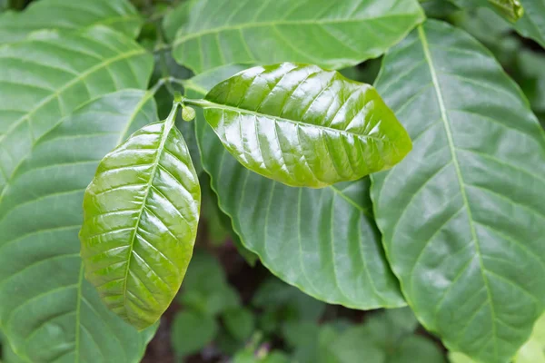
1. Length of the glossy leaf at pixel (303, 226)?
close to 15.7 cm
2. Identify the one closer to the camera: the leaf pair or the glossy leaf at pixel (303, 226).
The leaf pair is nearer.
